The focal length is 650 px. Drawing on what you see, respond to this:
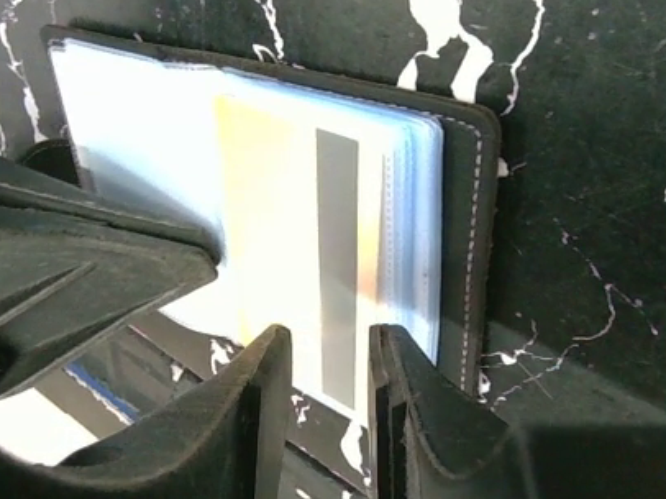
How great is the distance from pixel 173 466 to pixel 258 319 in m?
0.134

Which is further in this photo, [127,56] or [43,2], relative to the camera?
[43,2]

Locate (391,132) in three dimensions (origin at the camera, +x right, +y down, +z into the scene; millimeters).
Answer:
(12, -25, 136)

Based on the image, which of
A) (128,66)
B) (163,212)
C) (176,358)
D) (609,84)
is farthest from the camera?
(176,358)

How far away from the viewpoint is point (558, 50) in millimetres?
118

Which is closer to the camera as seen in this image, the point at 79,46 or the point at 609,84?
the point at 609,84

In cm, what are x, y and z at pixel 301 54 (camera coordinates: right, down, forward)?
(-0.8, -4.7, 15.6)

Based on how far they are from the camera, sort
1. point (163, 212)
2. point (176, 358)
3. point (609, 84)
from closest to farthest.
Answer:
1. point (609, 84)
2. point (163, 212)
3. point (176, 358)

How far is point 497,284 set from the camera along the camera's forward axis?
0.497 feet

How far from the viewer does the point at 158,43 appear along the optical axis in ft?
0.612

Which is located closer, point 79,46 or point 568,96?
point 568,96

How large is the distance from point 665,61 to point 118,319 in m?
0.164

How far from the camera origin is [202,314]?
0.733 feet

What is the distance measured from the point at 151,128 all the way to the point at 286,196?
51mm

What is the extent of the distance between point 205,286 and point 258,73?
78mm

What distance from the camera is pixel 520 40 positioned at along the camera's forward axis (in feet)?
0.398

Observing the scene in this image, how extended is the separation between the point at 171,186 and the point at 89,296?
4.1cm

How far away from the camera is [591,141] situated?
12.2cm

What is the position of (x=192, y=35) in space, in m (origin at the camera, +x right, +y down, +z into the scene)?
(-0.038, -0.058, 0.177)

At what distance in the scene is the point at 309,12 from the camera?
149 mm

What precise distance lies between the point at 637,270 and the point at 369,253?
0.060 m

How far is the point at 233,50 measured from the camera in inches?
6.68

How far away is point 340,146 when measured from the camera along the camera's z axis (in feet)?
0.484
